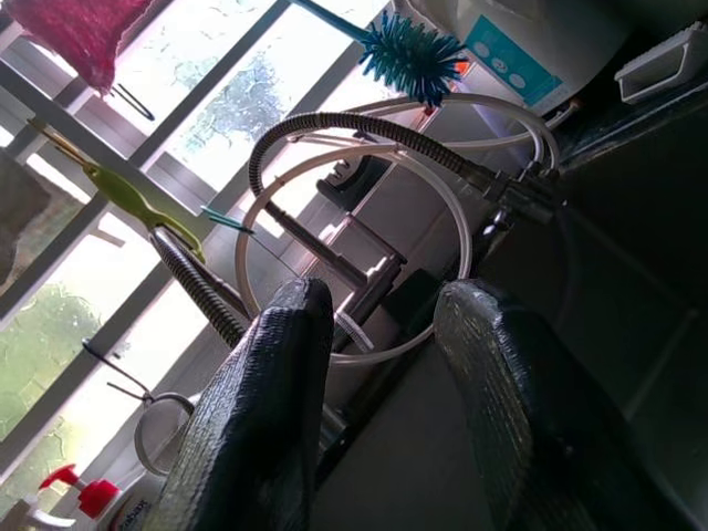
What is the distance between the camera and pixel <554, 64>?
about 420mm

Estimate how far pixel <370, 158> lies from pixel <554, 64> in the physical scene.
about 224mm

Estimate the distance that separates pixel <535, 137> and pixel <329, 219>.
about 266mm

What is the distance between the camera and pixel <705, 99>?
about 288mm

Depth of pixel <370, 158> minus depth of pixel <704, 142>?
about 240mm

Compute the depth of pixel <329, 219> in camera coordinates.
about 557mm

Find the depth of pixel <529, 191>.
about 339mm

